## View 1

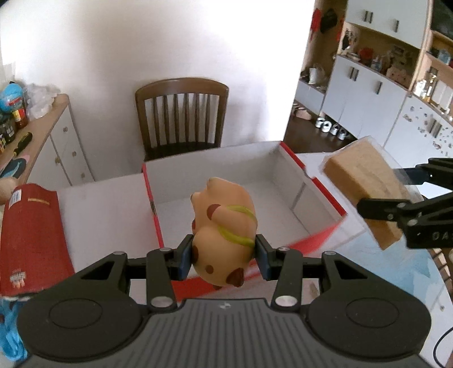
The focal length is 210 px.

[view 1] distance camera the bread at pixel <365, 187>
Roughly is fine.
16 cm.
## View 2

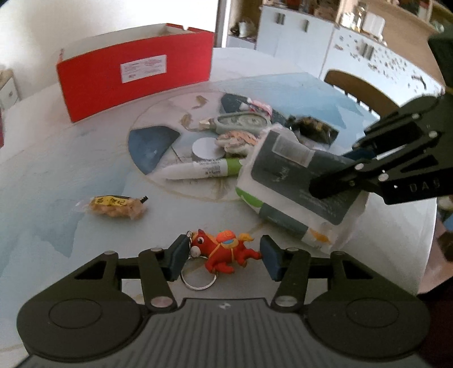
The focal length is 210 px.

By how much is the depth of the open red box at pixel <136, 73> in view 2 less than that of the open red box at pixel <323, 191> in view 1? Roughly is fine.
4 cm.
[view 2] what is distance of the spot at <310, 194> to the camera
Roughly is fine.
16 cm.
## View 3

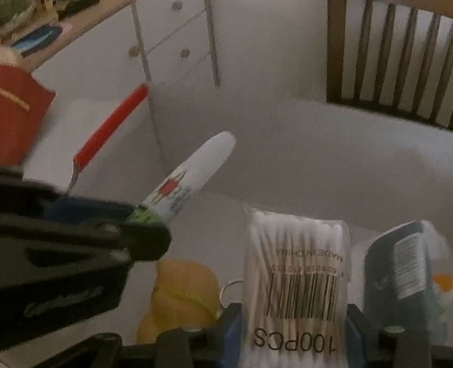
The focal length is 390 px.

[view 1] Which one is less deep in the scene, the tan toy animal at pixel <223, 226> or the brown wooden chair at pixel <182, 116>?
The tan toy animal.
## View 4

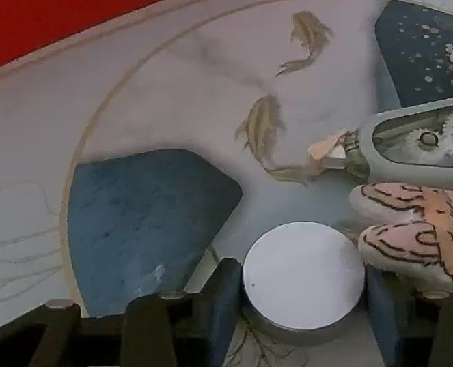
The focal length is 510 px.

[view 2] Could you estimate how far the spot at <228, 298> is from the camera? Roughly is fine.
15 cm.
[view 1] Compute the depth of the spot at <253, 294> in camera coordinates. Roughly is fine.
30 cm.
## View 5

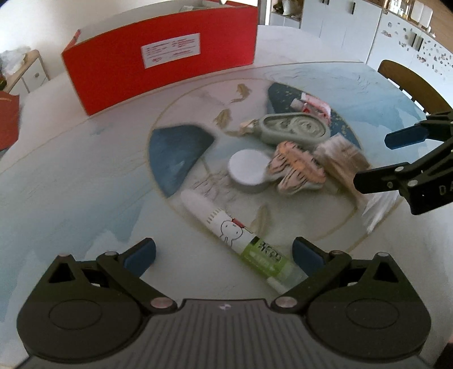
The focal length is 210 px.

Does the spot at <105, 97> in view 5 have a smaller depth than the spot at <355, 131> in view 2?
Yes.
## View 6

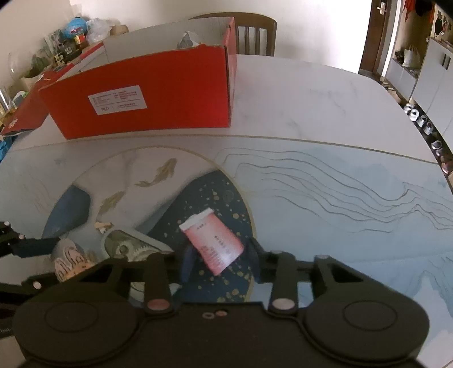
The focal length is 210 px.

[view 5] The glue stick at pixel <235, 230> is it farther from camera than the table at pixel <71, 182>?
No.
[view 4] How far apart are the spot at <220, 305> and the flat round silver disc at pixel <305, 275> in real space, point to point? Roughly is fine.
4 cm.
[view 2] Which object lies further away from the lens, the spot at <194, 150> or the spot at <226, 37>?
The spot at <226, 37>.
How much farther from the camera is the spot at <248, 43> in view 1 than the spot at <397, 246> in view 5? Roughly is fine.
73 cm.
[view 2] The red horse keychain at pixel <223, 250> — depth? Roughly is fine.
14 cm.
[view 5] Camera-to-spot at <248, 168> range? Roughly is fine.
18 cm.
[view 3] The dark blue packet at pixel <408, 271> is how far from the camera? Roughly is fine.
17 cm.
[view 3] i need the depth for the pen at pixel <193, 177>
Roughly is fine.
21 cm.
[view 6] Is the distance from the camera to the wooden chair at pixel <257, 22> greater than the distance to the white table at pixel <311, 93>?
Yes.
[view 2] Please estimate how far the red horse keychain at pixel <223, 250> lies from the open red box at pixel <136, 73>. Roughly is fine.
31 cm.
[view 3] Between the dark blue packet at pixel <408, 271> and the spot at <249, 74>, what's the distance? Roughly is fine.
103 cm.
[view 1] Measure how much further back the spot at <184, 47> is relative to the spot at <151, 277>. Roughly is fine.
73 cm.
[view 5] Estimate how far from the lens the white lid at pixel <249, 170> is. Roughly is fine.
17 cm.
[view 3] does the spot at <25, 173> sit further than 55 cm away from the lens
No.
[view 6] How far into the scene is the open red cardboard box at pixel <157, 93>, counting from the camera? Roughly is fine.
21 cm.
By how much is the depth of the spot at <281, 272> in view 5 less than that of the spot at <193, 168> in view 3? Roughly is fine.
8 cm.
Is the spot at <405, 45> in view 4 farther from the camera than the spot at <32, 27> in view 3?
No.
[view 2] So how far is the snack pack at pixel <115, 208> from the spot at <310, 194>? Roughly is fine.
16 cm.
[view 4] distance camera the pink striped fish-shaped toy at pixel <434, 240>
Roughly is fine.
13 cm.
